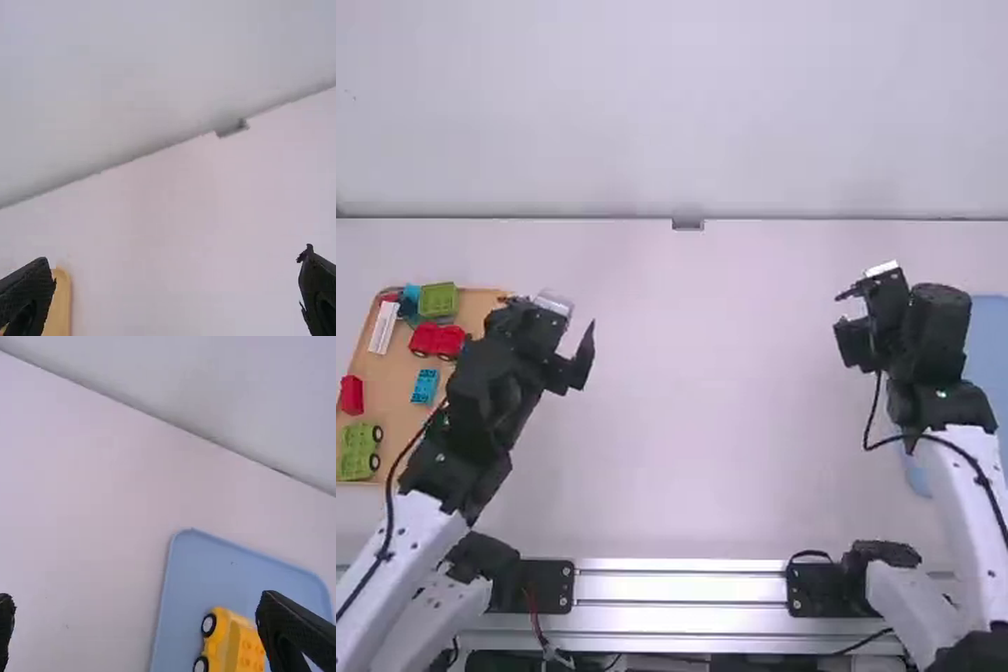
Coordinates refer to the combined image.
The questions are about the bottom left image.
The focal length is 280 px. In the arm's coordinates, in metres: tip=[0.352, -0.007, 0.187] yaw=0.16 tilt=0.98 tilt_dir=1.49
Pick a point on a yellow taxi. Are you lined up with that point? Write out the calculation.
Yellow taxi: at (230, 644)
Where the gripper would land if it went straight down: (66, 636)
Gap right in the picture ≈ 0.165 m
Gap up in the picture ≈ -0.007 m
Picture right, in the arm's axes = (cos(yaw), sin(yaw)) = (cos(0.16), sin(0.16)) = (0.987, 0.159)
Picture up, in the arm's axes = (-sin(yaw), cos(yaw)) = (-0.159, 0.987)
Move = gap right * picture right + gap up * picture up = 0.165 * (0.987, 0.159) + (-0.007) * (-0.159, 0.987) = (0.164, 0.019) m
New position = tip + move = (0.352, -0.007) + (0.164, 0.019) = (0.516, 0.012) m
Length of the move = sqrt(0.164^2 + 0.019^2) = 0.165 m
Lined up (within 0.02 m)? 0.165 >= 0.02, so no
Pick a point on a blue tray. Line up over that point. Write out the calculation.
Blue tray: at (191, 571)
Where the gripper would land if it went straight down: (66, 636)
Gap right in the picture ≈ 0.153 m
Gap up in the picture ≈ 0.082 m
Picture right, in the arm's axes = (cos(yaw), sin(yaw)) = (cos(0.16), sin(0.16)) = (0.987, 0.159)
Picture up, in the arm's axes = (-sin(yaw), cos(yaw)) = (-0.159, 0.987)
Move = gap right * picture right + gap up * picture up = 0.153 * (0.987, 0.159) + 0.082 * (-0.159, 0.987) = (0.138, 0.105) m
New position = tip + move = (0.352, -0.007) + (0.138, 0.105) = (0.490, 0.098) m
Length of the move = sqrt(0.138^2 + 0.105^2) = 0.173 m
Lined up before the move (within 0.02 m)? 0.173 >= 0.02, so no
